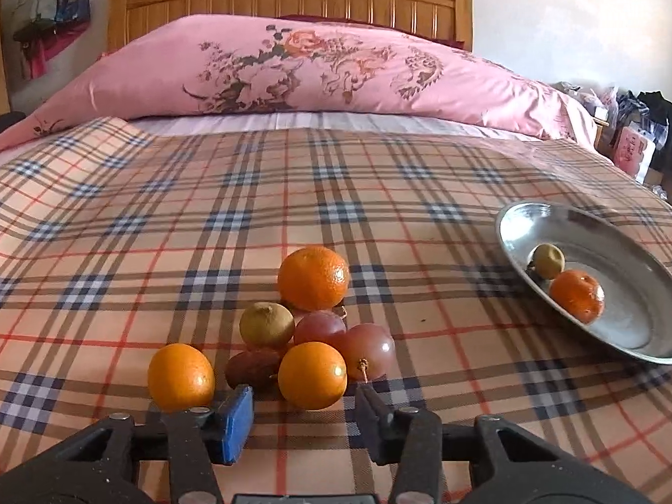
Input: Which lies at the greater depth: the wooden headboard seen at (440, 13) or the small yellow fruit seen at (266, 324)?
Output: The wooden headboard
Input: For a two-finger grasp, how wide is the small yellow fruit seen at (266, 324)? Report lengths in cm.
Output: 2.8 centimeters
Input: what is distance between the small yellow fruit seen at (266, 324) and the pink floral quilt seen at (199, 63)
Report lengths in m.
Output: 0.706 meters
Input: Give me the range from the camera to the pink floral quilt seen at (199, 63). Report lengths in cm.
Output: 63.1 centimeters
